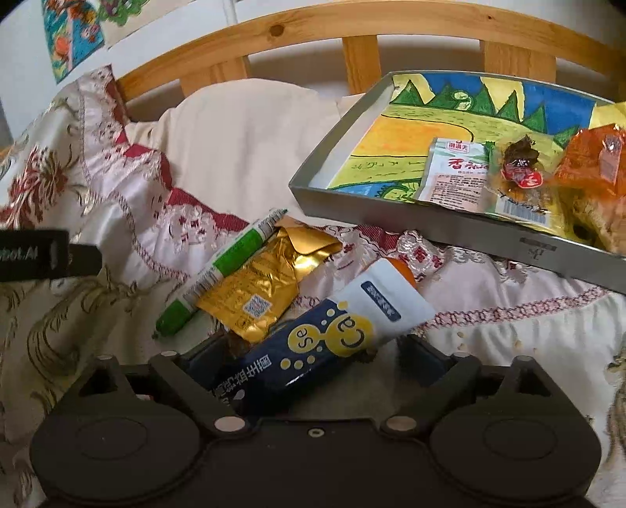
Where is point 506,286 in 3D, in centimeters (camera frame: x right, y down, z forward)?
(11.3, 1.0, 14.7)

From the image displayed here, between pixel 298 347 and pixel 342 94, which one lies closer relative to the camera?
pixel 298 347

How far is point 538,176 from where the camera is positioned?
14.5 centimetres

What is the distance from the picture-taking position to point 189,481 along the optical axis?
0.04m

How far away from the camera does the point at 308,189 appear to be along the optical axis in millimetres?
217

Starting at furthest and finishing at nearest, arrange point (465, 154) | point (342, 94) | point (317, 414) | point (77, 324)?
point (342, 94)
point (465, 154)
point (77, 324)
point (317, 414)

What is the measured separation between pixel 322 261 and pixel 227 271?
0.07m

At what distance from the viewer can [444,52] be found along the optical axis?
28.3 centimetres

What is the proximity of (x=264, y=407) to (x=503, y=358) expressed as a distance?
12.0 cm

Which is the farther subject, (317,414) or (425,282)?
(425,282)

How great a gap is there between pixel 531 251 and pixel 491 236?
0.03 meters

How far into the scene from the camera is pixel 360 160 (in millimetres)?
268

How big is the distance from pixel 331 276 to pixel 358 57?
1.018 feet

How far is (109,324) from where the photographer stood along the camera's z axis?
0.622 ft

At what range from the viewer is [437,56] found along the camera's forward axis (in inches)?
11.45

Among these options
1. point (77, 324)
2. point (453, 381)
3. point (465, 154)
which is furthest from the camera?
point (465, 154)

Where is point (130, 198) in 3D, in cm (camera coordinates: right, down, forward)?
(-17.6, -6.7, 23.1)

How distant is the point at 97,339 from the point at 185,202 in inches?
5.94

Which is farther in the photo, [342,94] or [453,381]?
[342,94]

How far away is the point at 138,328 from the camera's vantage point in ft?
0.61

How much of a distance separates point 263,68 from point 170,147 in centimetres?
18.0

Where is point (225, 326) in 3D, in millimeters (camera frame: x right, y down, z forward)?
(-54, 34, 165)

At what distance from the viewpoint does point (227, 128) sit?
0.31m
